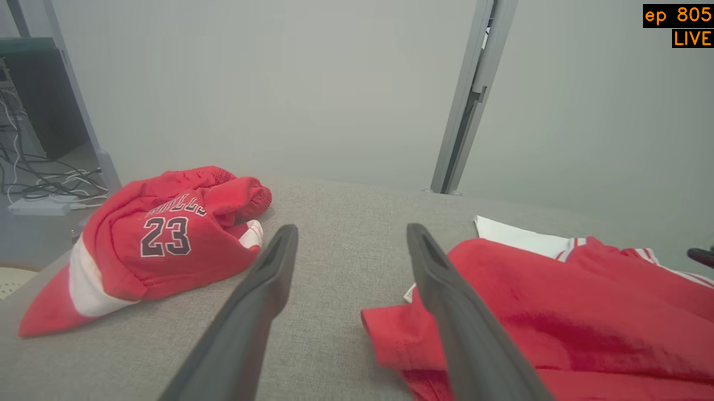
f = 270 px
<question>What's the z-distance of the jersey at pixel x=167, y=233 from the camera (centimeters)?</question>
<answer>Roughly 19.3 centimetres from the viewpoint.</answer>
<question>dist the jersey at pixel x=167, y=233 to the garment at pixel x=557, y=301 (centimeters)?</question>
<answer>Straight line: 26.7 centimetres.</answer>
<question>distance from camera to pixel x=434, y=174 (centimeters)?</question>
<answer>I'd estimate 69.1 centimetres.</answer>
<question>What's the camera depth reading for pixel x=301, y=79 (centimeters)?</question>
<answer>I'd estimate 61.4 centimetres.</answer>
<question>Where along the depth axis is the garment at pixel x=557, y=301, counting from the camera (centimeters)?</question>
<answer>17.1 centimetres or so.</answer>
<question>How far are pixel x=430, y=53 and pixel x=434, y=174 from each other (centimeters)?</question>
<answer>27.8 centimetres</answer>
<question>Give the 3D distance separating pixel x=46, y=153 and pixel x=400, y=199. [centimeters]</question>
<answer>Estimated: 172.3 centimetres.</answer>
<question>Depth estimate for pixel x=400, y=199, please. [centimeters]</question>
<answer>About 39.9 centimetres.</answer>
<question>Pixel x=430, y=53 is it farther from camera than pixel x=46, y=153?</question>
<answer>no</answer>
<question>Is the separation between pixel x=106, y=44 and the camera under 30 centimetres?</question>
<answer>no</answer>
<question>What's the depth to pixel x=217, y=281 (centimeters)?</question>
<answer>22.9 centimetres.</answer>
